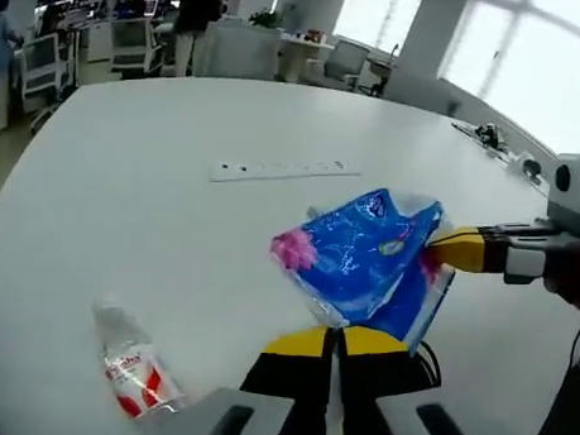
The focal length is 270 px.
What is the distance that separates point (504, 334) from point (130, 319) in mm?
487

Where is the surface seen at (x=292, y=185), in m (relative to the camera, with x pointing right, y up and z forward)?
(0.004, 0.053, 0.441)

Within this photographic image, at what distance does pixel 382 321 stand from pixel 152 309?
0.22m

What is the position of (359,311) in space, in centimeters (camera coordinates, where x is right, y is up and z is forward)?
(3.4, -4.9, 12.8)

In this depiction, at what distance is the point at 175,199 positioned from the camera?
35.9 centimetres

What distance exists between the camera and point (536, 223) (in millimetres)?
166

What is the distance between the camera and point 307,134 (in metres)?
0.61

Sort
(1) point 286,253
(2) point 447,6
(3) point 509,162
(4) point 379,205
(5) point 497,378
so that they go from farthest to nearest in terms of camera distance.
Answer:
(2) point 447,6 > (3) point 509,162 > (5) point 497,378 > (4) point 379,205 > (1) point 286,253

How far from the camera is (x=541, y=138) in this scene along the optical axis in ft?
4.50

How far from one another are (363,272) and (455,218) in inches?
17.85

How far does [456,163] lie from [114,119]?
99.5cm

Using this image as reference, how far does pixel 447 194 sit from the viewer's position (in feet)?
1.81

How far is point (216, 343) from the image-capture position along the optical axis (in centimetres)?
23.0

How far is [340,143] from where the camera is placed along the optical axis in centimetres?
60.9

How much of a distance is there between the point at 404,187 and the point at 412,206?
14.20 inches

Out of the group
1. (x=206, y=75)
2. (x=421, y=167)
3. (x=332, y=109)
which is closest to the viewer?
(x=421, y=167)

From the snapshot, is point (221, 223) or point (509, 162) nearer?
point (221, 223)

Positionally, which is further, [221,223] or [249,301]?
[221,223]

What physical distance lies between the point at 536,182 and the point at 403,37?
2.56m

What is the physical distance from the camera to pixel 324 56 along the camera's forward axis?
293.3cm

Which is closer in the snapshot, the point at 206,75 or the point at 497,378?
the point at 497,378

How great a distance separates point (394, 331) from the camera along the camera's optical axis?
139mm

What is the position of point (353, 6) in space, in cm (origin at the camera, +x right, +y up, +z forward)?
(83.6, 330.9, 314.5)
